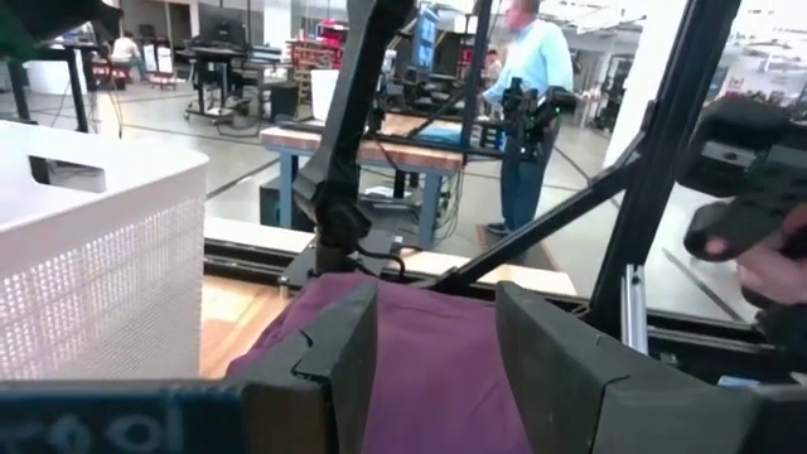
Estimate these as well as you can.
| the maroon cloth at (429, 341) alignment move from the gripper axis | right by 1.1 centimetres and down by 18.3 centimetres |
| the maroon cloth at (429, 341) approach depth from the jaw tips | 24.3 centimetres |
